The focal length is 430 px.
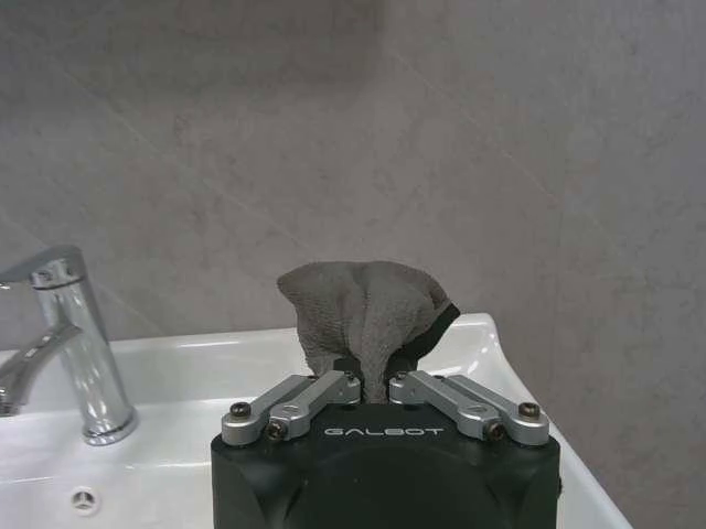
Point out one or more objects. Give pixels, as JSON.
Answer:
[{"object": "bunched grey towel", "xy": [366, 312]}]

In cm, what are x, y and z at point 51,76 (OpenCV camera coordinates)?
(-27.4, -17.7, 39.4)

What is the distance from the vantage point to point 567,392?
1.711ft

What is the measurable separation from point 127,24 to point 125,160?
121 millimetres

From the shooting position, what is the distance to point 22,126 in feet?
1.332

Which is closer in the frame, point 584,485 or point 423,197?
point 584,485

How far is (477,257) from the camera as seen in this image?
18.28 inches

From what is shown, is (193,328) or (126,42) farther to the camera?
(193,328)

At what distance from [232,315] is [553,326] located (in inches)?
14.34

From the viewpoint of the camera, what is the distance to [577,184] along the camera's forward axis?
44.6 centimetres

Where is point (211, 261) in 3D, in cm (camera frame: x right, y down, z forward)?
(-14.3, -0.6, 45.2)

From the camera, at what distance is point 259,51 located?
395mm

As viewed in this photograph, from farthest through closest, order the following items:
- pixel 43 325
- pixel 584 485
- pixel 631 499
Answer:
1. pixel 631 499
2. pixel 43 325
3. pixel 584 485

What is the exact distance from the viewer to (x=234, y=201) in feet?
1.427

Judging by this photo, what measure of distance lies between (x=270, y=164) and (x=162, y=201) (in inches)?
4.55

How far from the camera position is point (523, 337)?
49.6cm

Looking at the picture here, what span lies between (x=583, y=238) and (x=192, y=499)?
1.538 ft

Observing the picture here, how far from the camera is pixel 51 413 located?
462 millimetres
